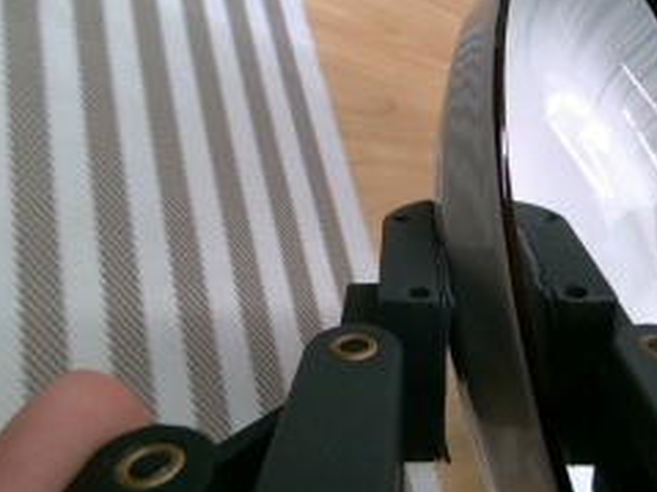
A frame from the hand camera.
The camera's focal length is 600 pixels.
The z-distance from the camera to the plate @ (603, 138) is 182 mm.
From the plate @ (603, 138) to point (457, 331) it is 127 mm.
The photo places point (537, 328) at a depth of 75 mm.
